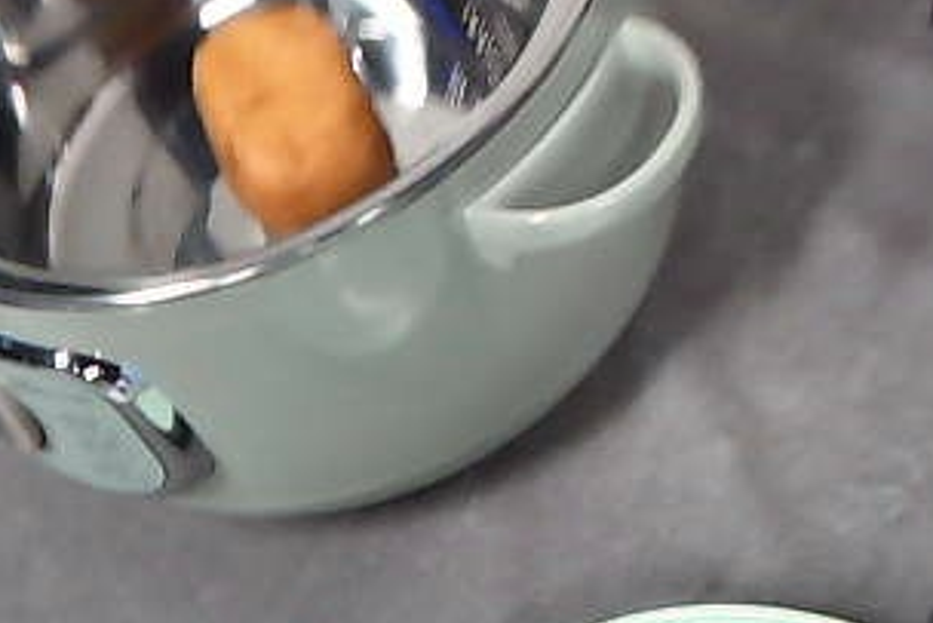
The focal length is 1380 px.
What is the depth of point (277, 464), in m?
0.383
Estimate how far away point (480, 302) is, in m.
0.355
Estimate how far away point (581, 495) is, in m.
0.422
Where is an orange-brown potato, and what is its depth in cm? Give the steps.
Position in the image: (302, 145)
Endpoints: (211, 150), (356, 82)
Span in pixels = sqrt((356 - 211)^2 + (150 - 82)^2) = 160 px
Real span ≈ 5.0 cm
Distance = focal length * real span / span in pixels = 1380 * 5.0 / 160 = 43.1 cm
